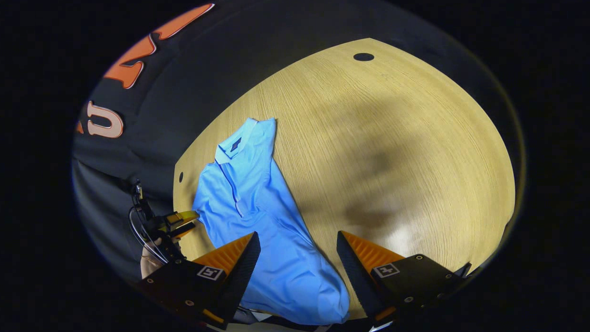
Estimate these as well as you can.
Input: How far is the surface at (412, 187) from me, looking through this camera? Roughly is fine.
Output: 15 cm
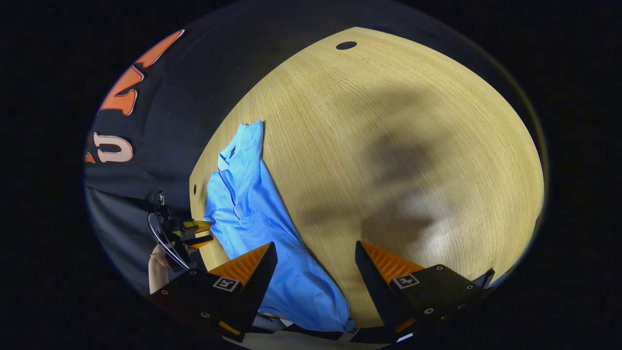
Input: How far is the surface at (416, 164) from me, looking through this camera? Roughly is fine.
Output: 14 cm
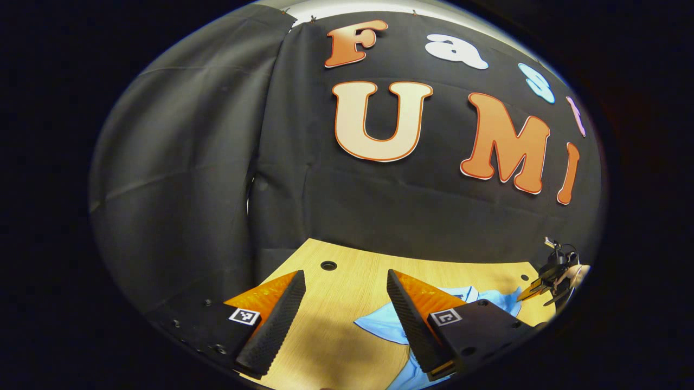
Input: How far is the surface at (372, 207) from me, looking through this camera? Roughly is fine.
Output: 59 cm
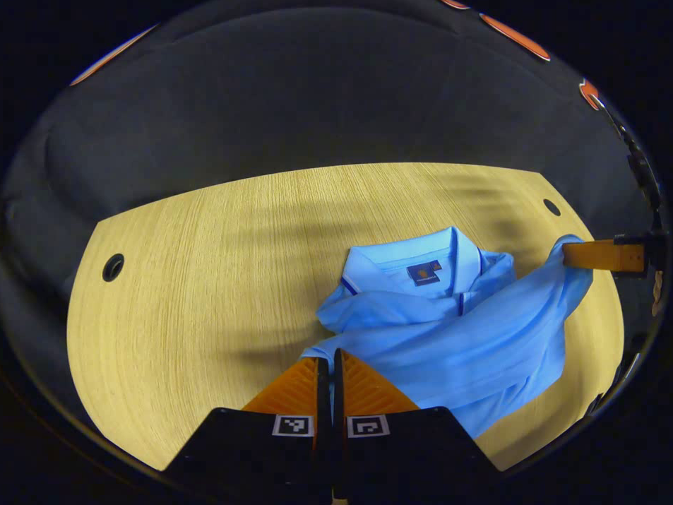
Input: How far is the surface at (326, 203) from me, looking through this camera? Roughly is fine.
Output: 33 cm
